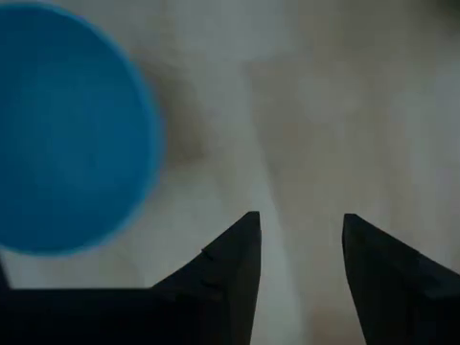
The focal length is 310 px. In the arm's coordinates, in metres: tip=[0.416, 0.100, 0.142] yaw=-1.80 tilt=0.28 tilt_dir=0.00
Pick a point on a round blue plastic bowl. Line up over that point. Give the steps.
Round blue plastic bowl: pixel (43, 129)
Going straight down, the gripper lands at: (294, 181)
Gap right in the image: about -0.195 m
Gap up in the image: about 0.041 m
Image right, in the arm's axes = (cos(yaw), sin(yaw)) = (cos(-1.80), sin(-1.80)) = (-0.227, -0.974)
Image up, in the arm's axes = (-sin(yaw), cos(yaw)) = (0.974, -0.227)
Move = gap right * image right + gap up * image up = -0.195 * (-0.227, -0.974) + 0.041 * (0.974, -0.227) = (0.084, 0.181) m
Goal = tip + move = (0.416, 0.100) + (0.084, 0.181) = (0.500, 0.281) m
Length of the move = sqrt(0.084^2 + 0.181^2) = 0.200 m
Lined up already (within 0.02 m)? 0.200 >= 0.02, so no
